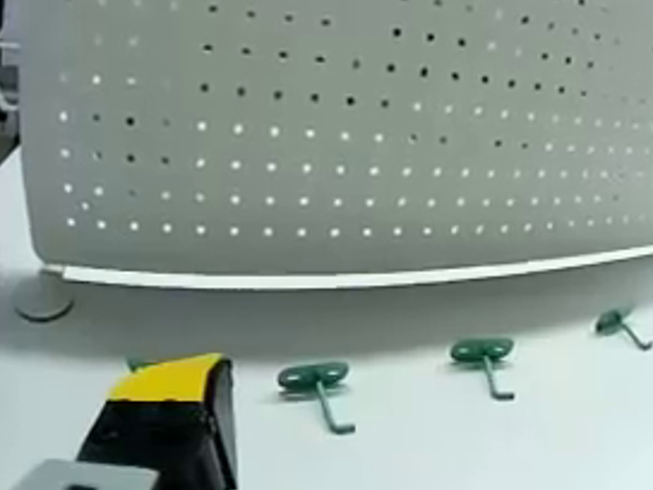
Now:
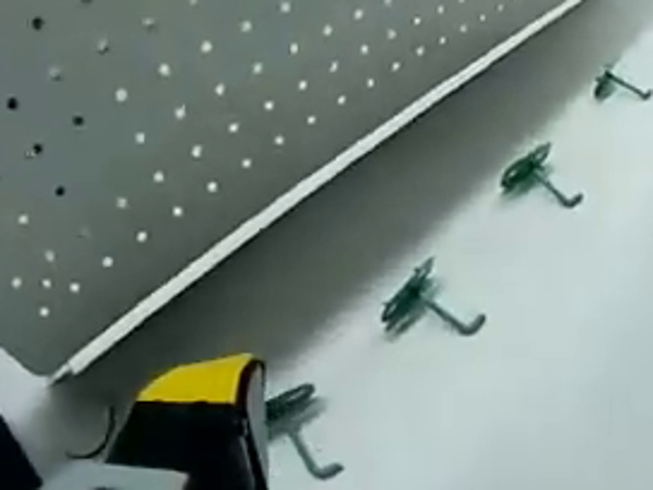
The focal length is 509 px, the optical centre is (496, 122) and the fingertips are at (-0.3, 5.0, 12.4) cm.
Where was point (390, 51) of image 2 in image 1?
[453, 215]
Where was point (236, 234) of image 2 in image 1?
[231, 278]
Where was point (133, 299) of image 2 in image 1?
[136, 265]
